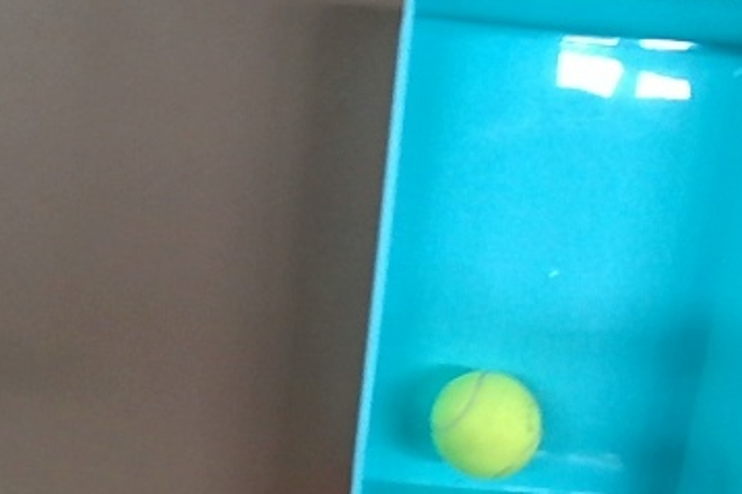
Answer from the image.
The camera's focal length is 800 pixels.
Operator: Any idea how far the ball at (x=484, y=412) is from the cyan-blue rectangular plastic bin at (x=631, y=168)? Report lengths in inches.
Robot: roughly 7.0 inches
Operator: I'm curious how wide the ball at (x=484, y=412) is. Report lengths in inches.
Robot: About 2.6 inches.
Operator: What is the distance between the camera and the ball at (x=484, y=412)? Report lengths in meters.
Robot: It's 0.473 meters away.
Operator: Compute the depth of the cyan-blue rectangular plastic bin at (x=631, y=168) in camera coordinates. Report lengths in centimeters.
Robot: The camera is 49.5 centimeters from the cyan-blue rectangular plastic bin at (x=631, y=168).
